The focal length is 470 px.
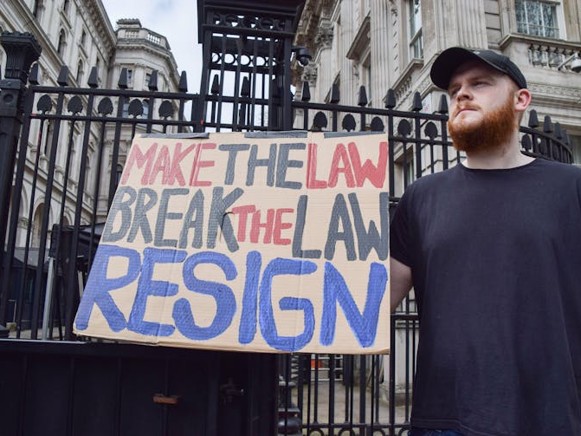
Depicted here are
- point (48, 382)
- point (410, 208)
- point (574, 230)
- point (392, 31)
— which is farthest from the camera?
point (392, 31)

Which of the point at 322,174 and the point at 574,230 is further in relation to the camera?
the point at 322,174

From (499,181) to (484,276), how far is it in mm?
387

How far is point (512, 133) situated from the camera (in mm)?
1806

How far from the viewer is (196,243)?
2.14 meters

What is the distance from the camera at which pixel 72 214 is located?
25346mm

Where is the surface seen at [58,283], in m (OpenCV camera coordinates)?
(-1.73, 0.49, 3.55)

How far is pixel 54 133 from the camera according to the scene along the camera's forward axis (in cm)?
330

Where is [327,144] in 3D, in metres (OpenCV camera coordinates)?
(0.18, -0.36, 2.31)

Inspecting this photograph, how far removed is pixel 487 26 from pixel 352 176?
937 centimetres

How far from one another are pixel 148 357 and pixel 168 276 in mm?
486

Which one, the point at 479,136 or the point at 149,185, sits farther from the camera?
the point at 149,185

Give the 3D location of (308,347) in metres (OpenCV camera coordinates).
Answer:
(0.07, 0.51, 1.87)

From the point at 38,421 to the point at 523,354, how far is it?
2.31 m

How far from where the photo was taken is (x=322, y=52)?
68.6ft

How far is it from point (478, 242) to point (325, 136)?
960 mm

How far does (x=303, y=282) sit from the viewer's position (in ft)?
6.58

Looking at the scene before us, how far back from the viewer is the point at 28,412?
2426 millimetres

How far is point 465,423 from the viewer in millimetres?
1570

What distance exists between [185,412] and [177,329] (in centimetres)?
62

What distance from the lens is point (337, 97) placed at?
356 cm

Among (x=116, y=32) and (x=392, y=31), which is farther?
(x=116, y=32)

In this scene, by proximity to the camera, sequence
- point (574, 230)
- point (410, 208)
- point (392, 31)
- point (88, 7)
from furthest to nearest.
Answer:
1. point (88, 7)
2. point (392, 31)
3. point (410, 208)
4. point (574, 230)
